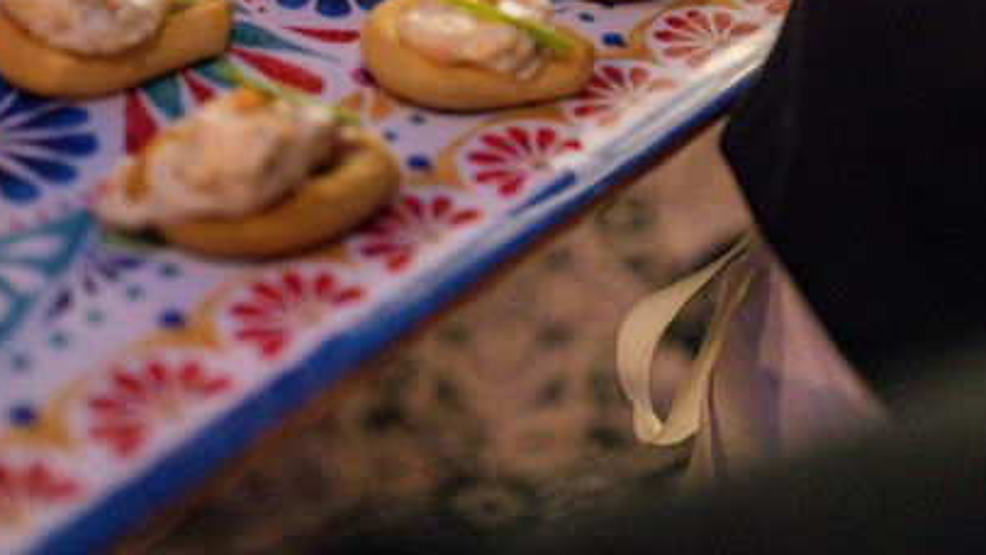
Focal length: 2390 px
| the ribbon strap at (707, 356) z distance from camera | 0.529 metres. |
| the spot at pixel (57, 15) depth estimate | 0.495 metres. |
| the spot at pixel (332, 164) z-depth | 0.475 metres. |
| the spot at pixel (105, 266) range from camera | 0.452 metres. |
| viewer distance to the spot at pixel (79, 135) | 0.488 metres. |
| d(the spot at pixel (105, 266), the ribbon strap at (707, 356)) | 0.146 metres. |
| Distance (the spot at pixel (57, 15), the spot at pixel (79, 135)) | 0.026 metres. |
